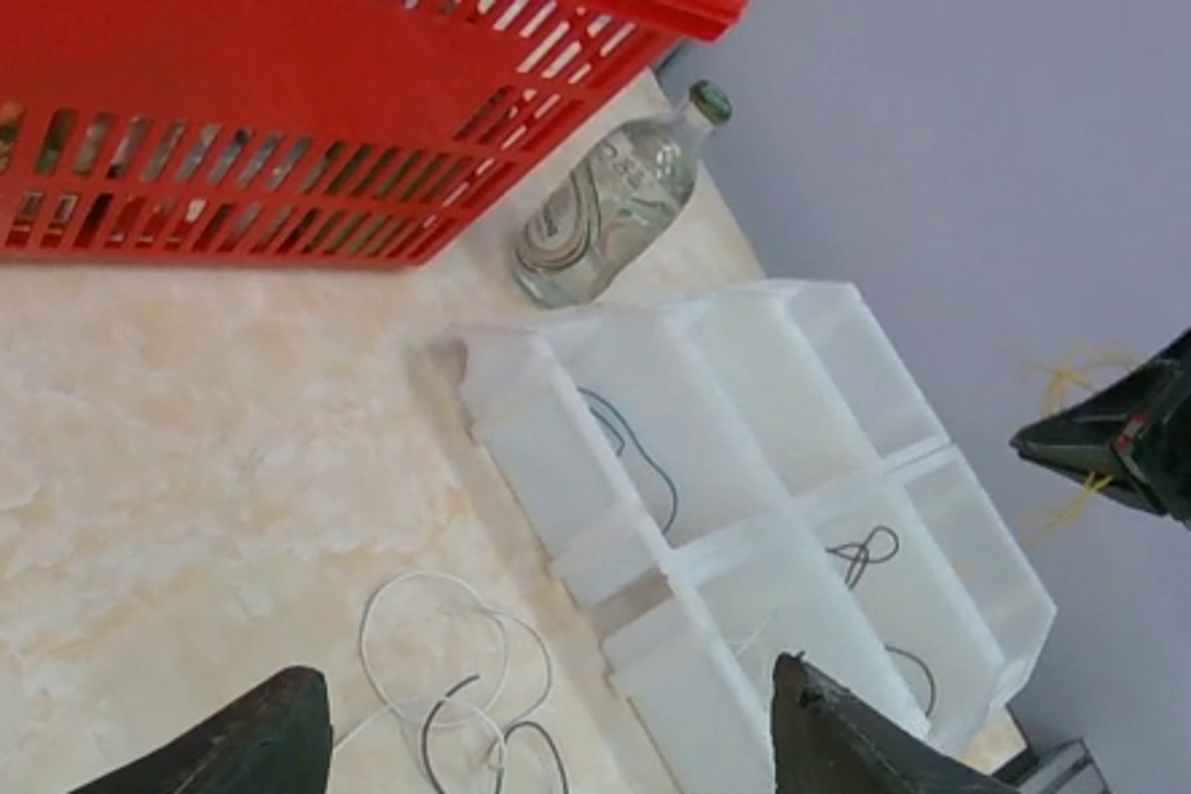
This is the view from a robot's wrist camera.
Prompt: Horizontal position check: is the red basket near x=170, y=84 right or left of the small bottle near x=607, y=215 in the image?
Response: left

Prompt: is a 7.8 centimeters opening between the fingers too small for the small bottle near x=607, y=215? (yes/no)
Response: no

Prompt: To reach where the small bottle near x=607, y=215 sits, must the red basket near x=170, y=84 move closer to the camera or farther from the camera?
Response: farther

